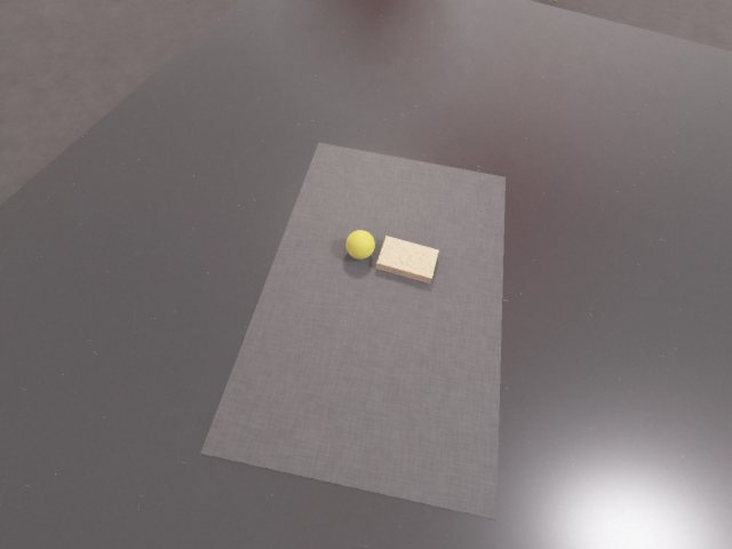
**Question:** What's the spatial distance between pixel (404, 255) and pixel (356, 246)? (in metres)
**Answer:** about 0.071 m

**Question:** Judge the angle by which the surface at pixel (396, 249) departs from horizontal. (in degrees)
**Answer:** about 0 degrees

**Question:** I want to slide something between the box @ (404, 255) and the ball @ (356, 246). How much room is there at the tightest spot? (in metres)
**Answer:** about 0.010 m

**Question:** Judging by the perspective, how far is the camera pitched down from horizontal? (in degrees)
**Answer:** about 57 degrees

